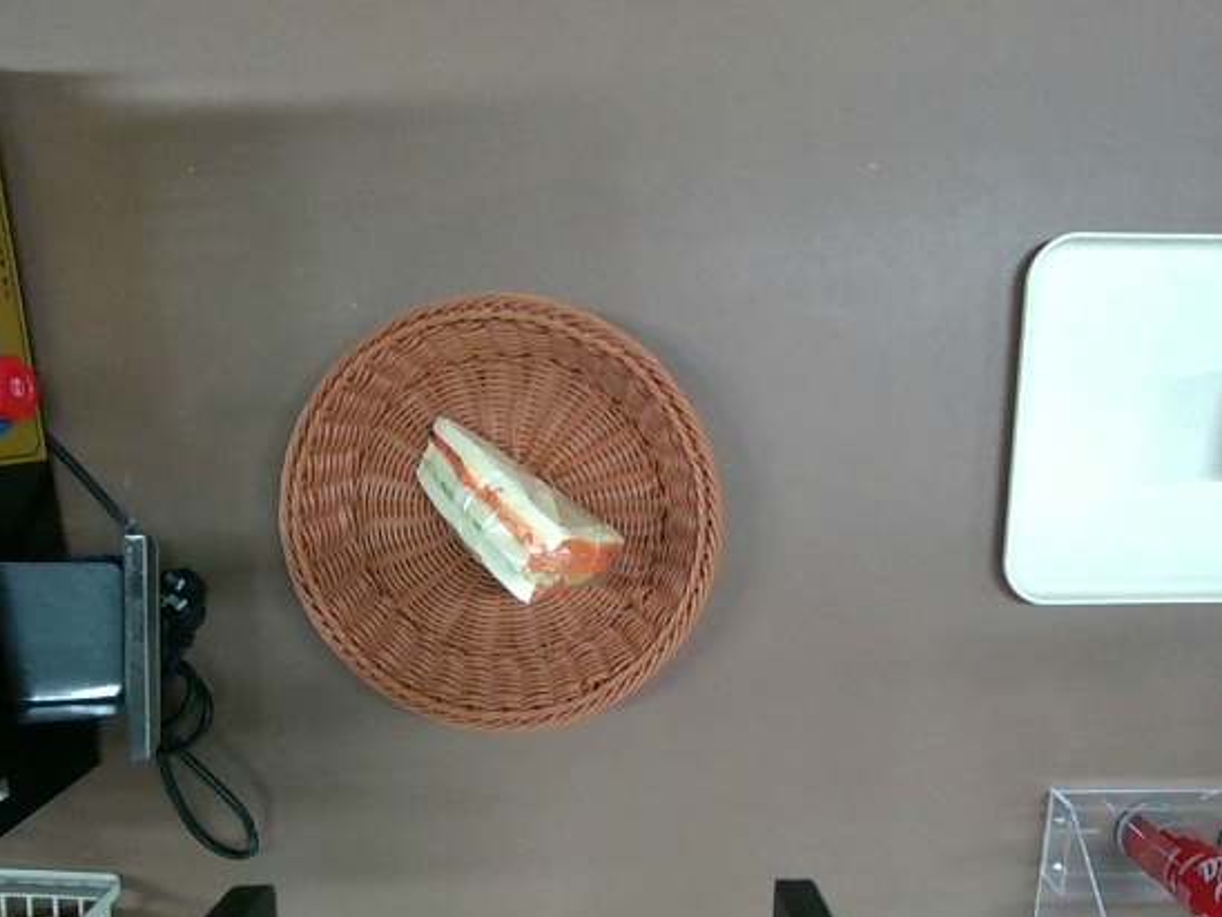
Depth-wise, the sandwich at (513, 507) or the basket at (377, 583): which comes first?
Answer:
the sandwich
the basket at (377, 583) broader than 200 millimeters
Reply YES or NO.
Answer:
YES
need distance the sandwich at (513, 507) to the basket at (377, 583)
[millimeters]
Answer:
roughly 156 millimeters
